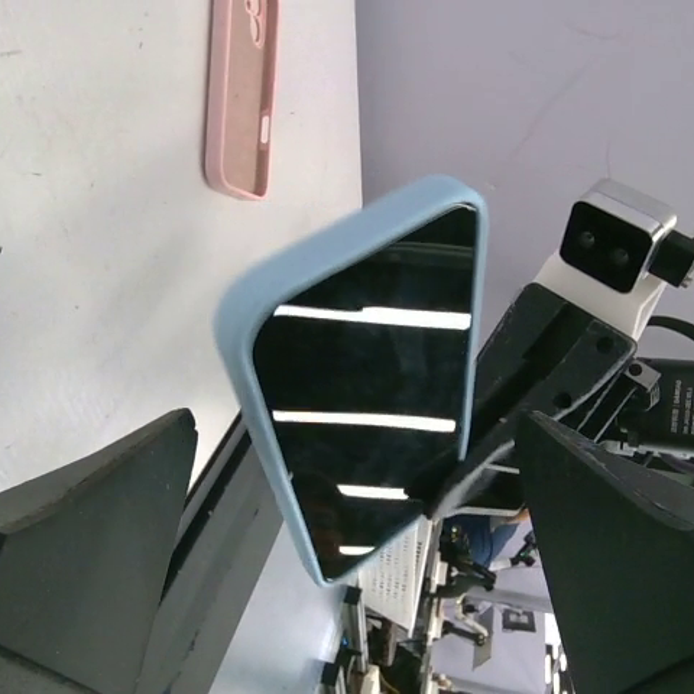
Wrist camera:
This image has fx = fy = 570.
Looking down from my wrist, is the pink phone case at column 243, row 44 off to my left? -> yes
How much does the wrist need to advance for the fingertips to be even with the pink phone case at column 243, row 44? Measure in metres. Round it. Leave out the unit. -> 0.31
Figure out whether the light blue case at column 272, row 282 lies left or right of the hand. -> left
